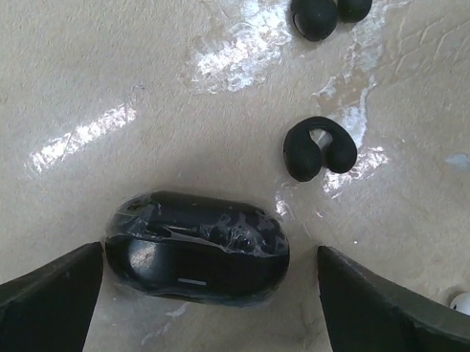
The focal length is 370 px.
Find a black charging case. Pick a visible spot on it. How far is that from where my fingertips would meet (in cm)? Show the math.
Where the fingertips would meet: at (208, 252), depth ≈ 14.8 cm
Black charging case: at (186, 247), depth ≈ 12.7 cm
Forward = object depth - fingertip depth = 12.7 - 14.8 = -2.1 cm
Right of the fingertips ≈ -0.6 cm
Down from the fingertips ≈ -0.5 cm
Straight-line distance = √(forward² + right² + down²) = √((-2.1)² + (-0.6)² + (-0.5)²) = 2.2 cm
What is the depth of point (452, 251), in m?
0.151
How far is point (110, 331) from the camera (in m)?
0.160
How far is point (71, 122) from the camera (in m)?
0.143
